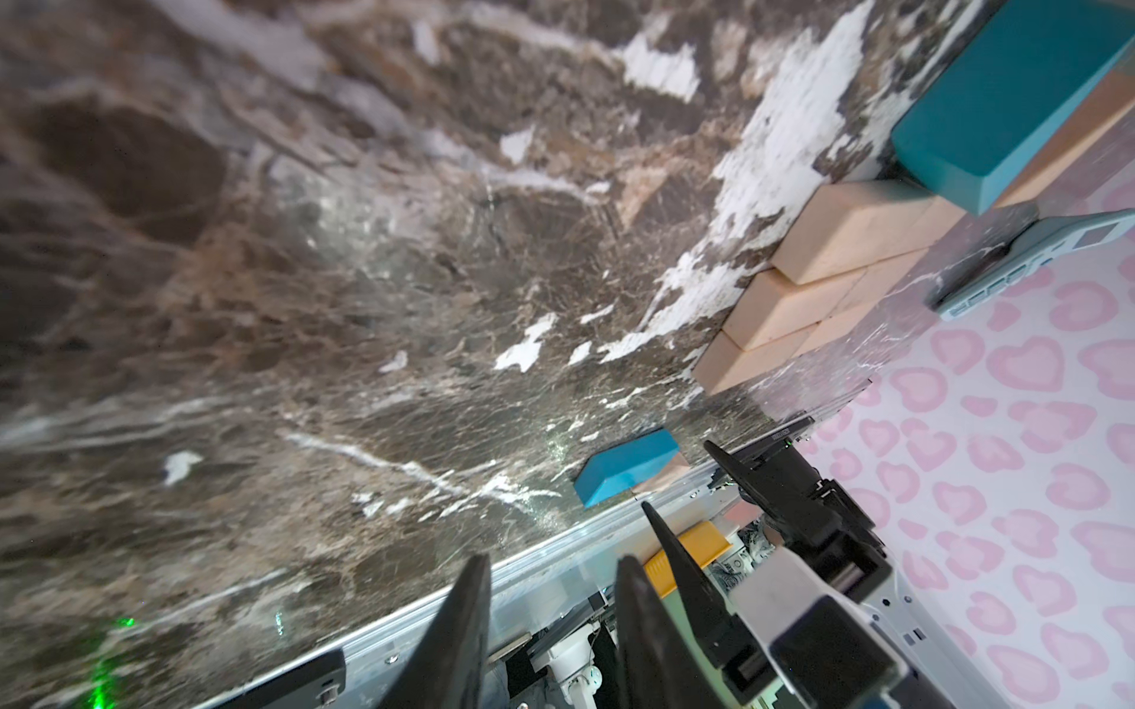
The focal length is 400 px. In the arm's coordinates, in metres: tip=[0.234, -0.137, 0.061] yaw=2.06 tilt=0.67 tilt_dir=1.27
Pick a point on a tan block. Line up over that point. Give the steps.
Tan block: pixel (778, 306)
Going straight down, the gripper lands at: (474, 406)
Error right in the image: about 0.118 m
Error up in the image: about -0.005 m (as if seen from straight overhead; perspective puts the point's pixel above the landing spot)
Image right, in the arm's axes = (cos(yaw), sin(yaw)) = (cos(2.06), sin(2.06)) = (-0.470, 0.883)
Image up, in the arm's axes = (-sin(yaw), cos(yaw)) = (-0.883, -0.470)
Move = error right * image right + error up * image up = 0.118 * (-0.470, 0.883) + (-0.005) * (-0.883, -0.470) = (-0.051, 0.107) m
New position = tip + move = (0.234, -0.137) + (-0.051, 0.107) = (0.183, -0.030) m
Distance to move = sqrt((-0.051)^2 + 0.107^2) = 0.119 m
Lined up before moving (within 0.02 m)? 0.119 >= 0.02, so no
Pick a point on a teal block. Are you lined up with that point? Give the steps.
Teal block: pixel (628, 464)
Going straight down, the gripper lands at: (474, 406)
Error right in the image: about 0.067 m
Error up in the image: about -0.097 m
Image right, in the arm's axes = (cos(yaw), sin(yaw)) = (cos(2.06), sin(2.06)) = (-0.470, 0.883)
Image up, in the arm's axes = (-sin(yaw), cos(yaw)) = (-0.883, -0.470)
Move = error right * image right + error up * image up = 0.067 * (-0.470, 0.883) + (-0.097) * (-0.883, -0.470) = (0.054, 0.105) m
New position = tip + move = (0.234, -0.137) + (0.054, 0.105) = (0.288, -0.032) m
Distance to move = sqrt(0.054^2 + 0.105^2) = 0.118 m
Lined up (within 0.02 m)? 0.118 >= 0.02, so no
